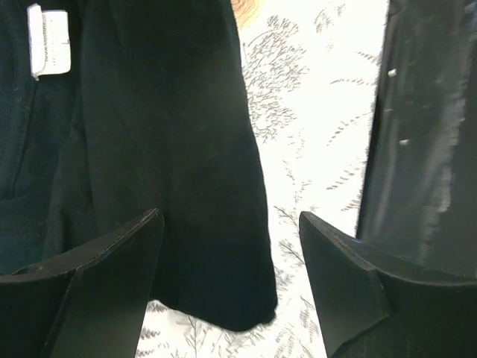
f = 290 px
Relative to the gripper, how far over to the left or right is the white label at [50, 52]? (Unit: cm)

9.5cm left

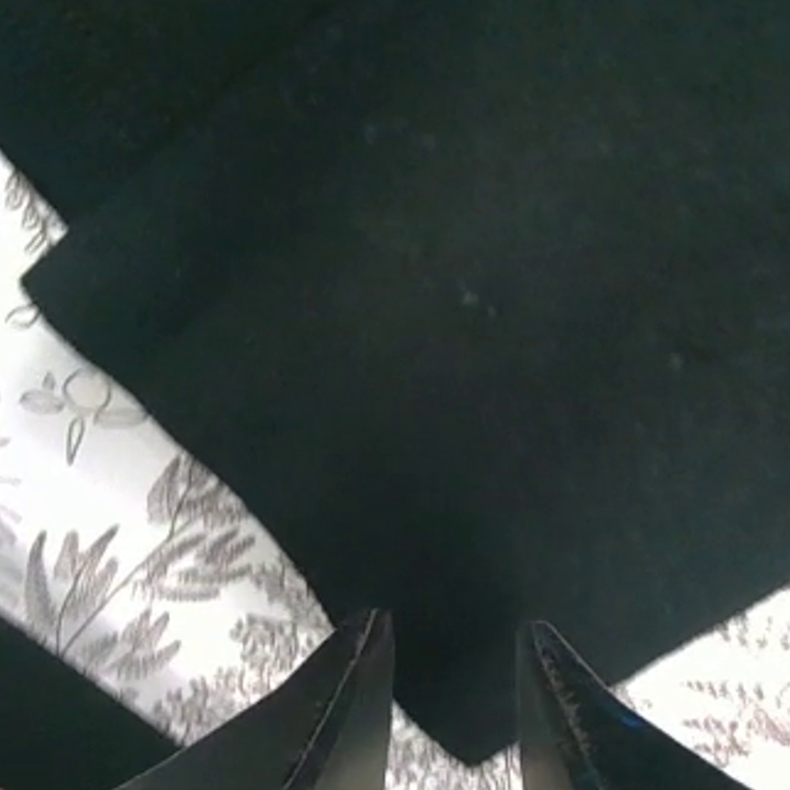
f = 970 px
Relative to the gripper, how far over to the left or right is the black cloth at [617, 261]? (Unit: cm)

2.5cm right

